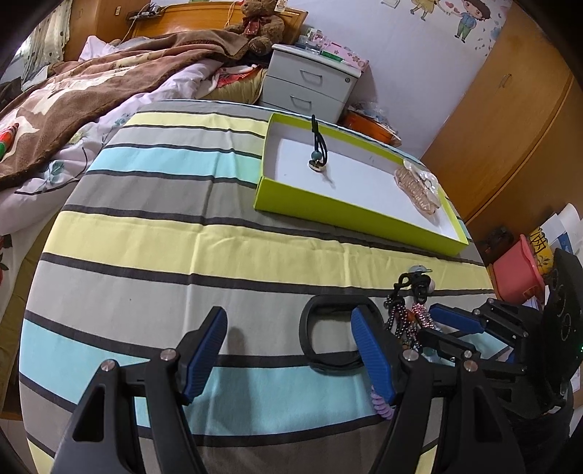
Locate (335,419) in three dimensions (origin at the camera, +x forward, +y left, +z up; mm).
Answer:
(115, -31, -111)

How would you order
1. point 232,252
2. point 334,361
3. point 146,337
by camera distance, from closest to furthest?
point 146,337, point 334,361, point 232,252

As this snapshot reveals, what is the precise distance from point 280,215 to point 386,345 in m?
0.14

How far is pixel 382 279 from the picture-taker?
19.2 centimetres

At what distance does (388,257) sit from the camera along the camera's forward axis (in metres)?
0.21

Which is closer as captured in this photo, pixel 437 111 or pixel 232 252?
pixel 232 252

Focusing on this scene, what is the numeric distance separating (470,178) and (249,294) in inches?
39.31

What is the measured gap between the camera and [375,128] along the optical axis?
1.05 meters

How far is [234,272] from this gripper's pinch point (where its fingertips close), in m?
0.05

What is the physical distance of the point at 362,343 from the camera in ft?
0.31

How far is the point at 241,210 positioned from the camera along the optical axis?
0.18 meters

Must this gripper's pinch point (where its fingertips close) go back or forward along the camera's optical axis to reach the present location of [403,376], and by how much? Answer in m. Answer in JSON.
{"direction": "back", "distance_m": 0.066}

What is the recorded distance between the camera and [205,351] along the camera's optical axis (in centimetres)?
8.3

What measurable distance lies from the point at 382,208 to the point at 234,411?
0.25 meters

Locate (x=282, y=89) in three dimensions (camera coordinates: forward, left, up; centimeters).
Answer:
(83.1, 2.8, 73.7)

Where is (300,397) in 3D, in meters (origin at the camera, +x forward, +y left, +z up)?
(0.119, -0.008, -0.092)

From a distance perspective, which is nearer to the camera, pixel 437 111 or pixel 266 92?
pixel 266 92

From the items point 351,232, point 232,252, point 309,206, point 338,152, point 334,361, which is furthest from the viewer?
point 338,152

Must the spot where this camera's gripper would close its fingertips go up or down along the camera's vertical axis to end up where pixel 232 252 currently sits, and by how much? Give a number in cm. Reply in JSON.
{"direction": "up", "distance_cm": 3.4}

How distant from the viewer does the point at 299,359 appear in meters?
0.13

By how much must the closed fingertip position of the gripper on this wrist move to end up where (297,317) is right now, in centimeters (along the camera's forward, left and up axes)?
(1.9, -0.6, -1.1)

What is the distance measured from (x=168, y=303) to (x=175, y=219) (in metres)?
0.07

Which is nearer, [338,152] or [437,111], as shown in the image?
[338,152]

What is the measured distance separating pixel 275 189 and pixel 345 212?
0.208 feet

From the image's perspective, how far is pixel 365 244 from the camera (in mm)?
209

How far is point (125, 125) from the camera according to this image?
0.21 m

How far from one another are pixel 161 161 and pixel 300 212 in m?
0.15
